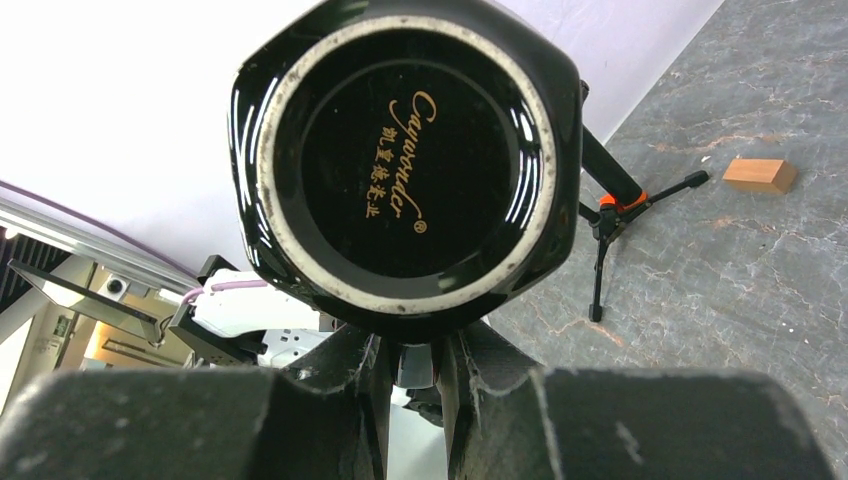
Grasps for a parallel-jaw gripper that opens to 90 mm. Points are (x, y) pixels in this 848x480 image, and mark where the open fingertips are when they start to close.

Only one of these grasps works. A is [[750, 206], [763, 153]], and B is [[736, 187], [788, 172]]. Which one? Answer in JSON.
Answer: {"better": "A", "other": "too_narrow"}

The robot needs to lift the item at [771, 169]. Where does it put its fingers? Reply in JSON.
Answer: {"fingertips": [[750, 205], [769, 156]]}

